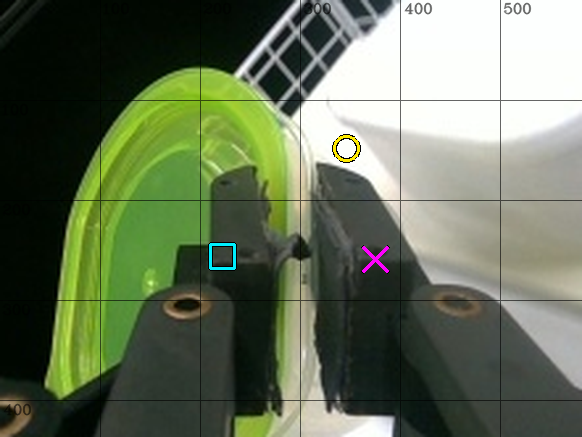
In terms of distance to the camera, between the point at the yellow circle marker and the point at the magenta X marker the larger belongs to the point at the yellow circle marker.
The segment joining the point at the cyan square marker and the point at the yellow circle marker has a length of 27 centimetres.
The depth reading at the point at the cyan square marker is 8 centimetres.
